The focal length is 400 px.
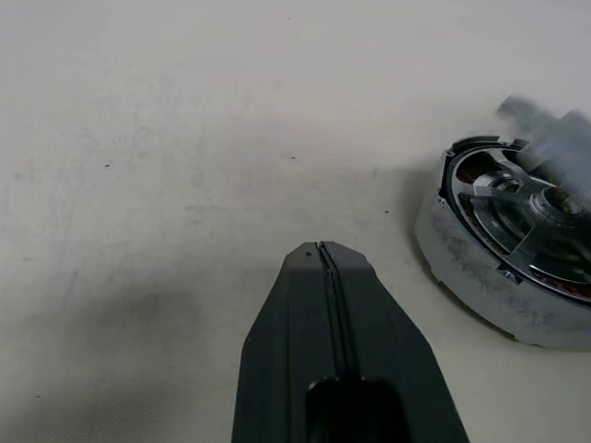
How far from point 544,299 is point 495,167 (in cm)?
6.0

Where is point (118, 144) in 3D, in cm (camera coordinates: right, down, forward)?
(-8.1, -3.5, 18.0)

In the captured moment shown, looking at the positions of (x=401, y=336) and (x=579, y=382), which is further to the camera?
(x=579, y=382)

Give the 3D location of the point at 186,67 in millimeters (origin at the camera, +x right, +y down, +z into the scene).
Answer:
(-64, -91, 235)

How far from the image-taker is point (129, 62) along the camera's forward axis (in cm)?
22.9

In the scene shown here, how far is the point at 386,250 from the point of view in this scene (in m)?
0.16

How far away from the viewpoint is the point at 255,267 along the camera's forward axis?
14.7 centimetres

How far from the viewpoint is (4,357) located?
11.0cm

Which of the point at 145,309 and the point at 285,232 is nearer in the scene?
the point at 145,309

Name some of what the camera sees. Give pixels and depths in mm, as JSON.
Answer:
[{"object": "spoked rotor", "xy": [530, 221], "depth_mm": 146}, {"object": "motor housing", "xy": [515, 281], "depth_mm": 129}]

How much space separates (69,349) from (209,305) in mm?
43

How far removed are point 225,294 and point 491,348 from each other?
3.70 inches

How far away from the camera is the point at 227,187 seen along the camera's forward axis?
173 millimetres

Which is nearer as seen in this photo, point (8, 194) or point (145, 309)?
point (145, 309)

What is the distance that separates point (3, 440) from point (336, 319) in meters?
0.09

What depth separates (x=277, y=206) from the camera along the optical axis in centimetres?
17.0

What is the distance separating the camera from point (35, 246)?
13.7cm

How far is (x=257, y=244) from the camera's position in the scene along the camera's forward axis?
0.505ft
